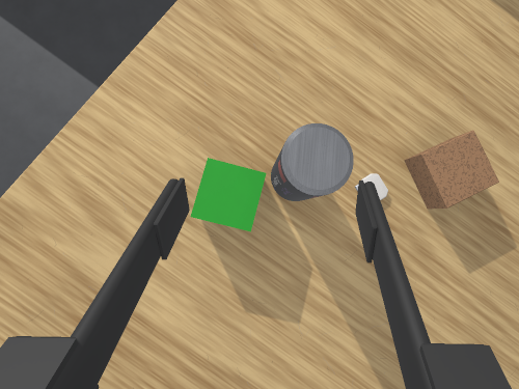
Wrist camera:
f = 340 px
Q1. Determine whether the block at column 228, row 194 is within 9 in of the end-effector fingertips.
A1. Yes

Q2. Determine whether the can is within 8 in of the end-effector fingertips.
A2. Yes

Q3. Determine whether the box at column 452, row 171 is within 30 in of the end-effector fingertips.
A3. Yes

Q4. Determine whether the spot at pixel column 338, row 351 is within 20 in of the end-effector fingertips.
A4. Yes

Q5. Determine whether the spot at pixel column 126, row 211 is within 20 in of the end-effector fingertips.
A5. Yes

